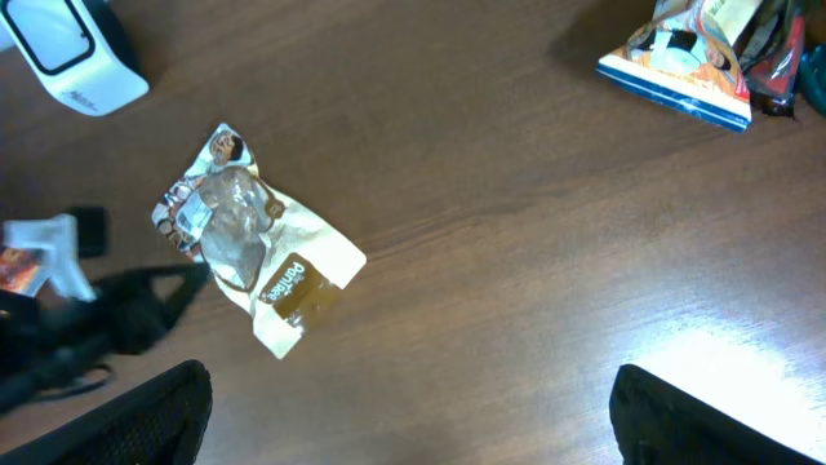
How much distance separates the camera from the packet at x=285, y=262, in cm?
44.4 centimeters
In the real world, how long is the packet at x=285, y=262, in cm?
22.4 centimeters
